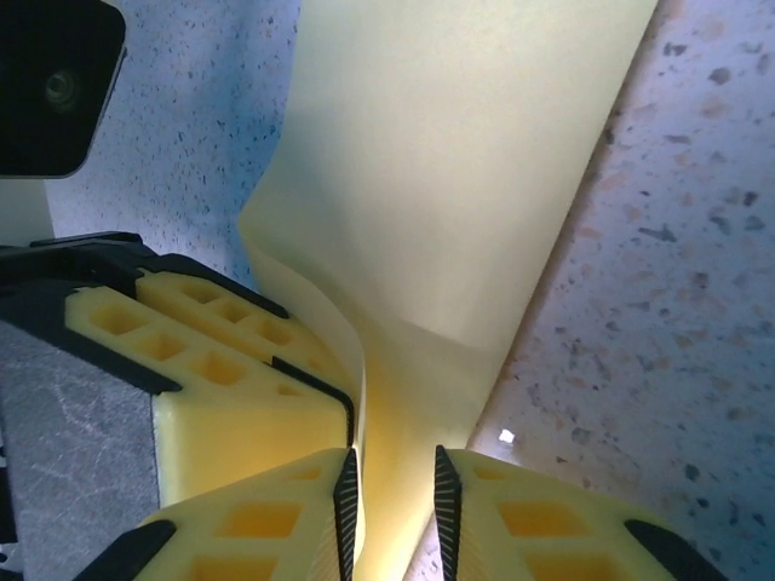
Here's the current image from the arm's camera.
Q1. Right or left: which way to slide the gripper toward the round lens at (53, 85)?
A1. Left.

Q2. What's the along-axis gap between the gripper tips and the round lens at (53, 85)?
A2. 4.4 centimetres.

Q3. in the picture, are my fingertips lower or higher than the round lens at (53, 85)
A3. Lower.

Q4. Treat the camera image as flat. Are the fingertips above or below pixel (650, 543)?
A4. Above.

